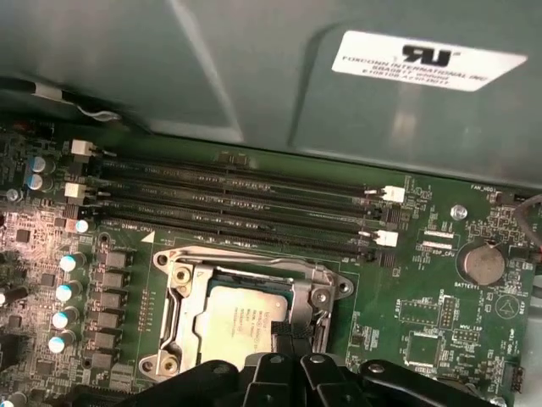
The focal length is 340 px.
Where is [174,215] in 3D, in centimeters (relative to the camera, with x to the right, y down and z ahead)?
(-5.0, 0.4, 17.5)

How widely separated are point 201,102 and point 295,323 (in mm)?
112

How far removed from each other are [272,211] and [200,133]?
0.179 feet

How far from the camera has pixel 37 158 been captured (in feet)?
0.551

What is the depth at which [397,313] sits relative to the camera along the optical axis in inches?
6.86

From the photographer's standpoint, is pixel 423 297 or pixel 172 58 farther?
pixel 423 297

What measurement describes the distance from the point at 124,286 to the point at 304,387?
110 millimetres

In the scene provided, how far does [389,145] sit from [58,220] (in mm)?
168

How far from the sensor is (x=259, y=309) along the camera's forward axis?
0.167m

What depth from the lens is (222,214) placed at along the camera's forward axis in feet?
0.569

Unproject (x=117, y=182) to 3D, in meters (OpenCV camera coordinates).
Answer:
(-0.080, -0.013, 0.174)

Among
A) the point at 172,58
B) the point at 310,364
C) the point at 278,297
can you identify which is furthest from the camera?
the point at 278,297

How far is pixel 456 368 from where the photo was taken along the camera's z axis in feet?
0.571

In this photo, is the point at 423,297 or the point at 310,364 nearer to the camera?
the point at 310,364

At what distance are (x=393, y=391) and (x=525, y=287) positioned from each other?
121mm

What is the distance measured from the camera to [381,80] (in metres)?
0.073

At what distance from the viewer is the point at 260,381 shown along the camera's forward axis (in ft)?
0.314

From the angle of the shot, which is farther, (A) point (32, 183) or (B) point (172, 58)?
(A) point (32, 183)

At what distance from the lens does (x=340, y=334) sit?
17.5 centimetres

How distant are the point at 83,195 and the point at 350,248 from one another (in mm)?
133

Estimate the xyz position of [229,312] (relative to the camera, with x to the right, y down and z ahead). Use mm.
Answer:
(-21, 52, 167)

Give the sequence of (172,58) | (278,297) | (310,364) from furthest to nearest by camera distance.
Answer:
(278,297), (310,364), (172,58)

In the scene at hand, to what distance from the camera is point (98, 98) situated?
138 mm
